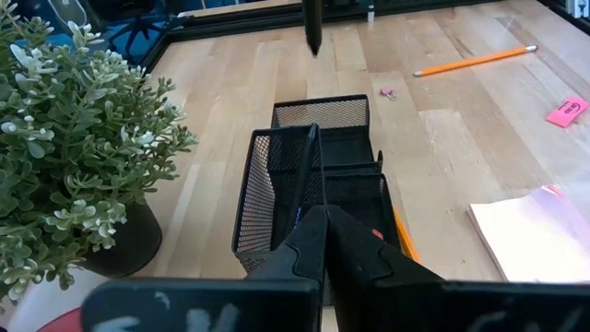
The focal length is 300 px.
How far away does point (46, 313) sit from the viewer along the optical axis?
259mm

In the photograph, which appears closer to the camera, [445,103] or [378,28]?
[445,103]

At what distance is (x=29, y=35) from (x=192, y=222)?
19.4 centimetres

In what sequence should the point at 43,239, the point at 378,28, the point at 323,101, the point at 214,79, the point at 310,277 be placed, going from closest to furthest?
the point at 310,277, the point at 43,239, the point at 323,101, the point at 214,79, the point at 378,28

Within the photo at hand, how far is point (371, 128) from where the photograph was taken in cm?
36.8

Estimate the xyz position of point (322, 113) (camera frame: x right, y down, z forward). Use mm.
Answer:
(28, -65, 347)

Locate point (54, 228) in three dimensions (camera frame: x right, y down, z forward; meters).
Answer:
(-0.137, 0.033, 0.167)

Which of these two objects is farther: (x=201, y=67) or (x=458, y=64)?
(x=201, y=67)

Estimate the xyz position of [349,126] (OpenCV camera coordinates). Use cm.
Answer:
(6.3, -5.2, 35.9)

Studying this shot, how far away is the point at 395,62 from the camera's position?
1.531ft

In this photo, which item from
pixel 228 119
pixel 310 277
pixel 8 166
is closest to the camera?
pixel 310 277

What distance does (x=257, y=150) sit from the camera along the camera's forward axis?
22.8 centimetres

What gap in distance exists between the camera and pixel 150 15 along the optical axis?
3.012 m

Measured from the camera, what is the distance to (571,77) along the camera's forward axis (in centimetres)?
38.5

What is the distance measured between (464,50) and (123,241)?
523 mm

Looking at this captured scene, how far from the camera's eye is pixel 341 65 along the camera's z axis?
483 mm

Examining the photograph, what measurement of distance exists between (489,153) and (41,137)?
14.66 inches

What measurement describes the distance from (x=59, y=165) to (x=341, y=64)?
412 millimetres

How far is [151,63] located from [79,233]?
491 mm

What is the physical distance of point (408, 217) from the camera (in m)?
0.276

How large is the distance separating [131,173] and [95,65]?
6.6cm

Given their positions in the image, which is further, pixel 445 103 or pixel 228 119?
pixel 228 119

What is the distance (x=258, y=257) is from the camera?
0.538 feet
